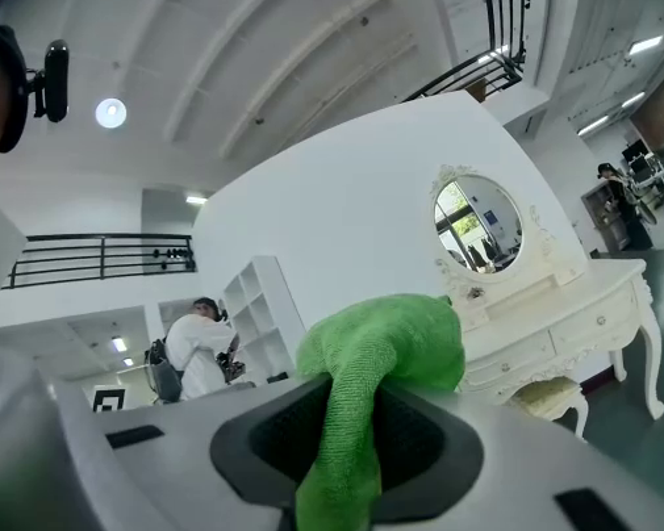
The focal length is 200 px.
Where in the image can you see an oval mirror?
(479, 226)

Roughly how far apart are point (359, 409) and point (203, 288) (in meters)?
3.62

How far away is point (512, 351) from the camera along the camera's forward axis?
51.4cm

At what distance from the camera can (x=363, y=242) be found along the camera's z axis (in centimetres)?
135.8

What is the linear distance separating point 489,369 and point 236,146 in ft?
21.38

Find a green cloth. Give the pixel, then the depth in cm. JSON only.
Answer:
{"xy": [385, 343], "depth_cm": 9.7}

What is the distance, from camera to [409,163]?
1.16 meters

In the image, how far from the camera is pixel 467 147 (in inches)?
37.13

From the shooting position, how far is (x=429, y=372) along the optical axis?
105 millimetres

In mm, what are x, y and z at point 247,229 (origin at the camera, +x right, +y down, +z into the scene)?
(-955, -409, 2178)

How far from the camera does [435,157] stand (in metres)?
1.06

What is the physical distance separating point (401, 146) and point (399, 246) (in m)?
0.69

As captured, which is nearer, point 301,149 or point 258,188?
point 301,149

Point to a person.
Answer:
[197,348]

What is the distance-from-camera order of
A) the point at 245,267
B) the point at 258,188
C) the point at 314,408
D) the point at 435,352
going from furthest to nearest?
the point at 258,188, the point at 245,267, the point at 435,352, the point at 314,408

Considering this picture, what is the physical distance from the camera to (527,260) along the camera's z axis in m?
0.75

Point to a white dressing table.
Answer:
(576, 312)

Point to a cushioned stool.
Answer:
[546, 396]

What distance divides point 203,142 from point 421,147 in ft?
18.58

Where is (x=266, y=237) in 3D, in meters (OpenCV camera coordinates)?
(-0.668, -0.287, 1.981)

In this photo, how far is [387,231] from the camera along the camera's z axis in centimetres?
125.9

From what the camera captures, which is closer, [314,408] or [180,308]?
[314,408]
